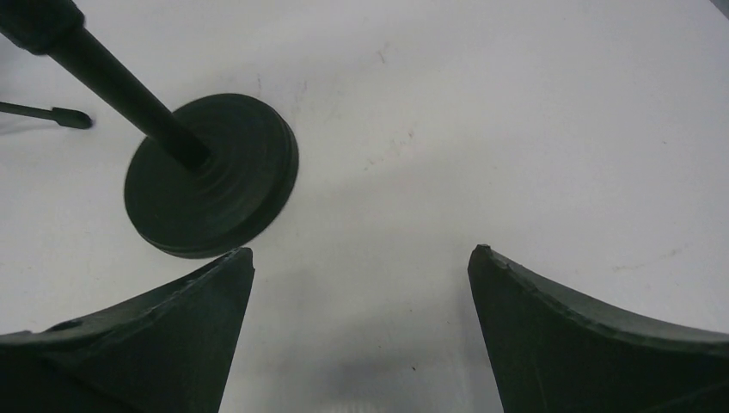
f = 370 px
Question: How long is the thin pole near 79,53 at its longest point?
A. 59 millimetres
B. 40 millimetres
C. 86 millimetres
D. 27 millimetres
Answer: C.

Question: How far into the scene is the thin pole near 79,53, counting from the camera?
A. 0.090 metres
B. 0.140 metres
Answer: B.

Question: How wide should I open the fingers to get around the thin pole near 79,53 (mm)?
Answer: 17 millimetres.

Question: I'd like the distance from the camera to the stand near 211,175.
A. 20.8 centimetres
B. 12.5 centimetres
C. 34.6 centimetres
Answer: A.

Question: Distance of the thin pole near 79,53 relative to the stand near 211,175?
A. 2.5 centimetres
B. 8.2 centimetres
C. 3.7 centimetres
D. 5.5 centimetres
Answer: B.

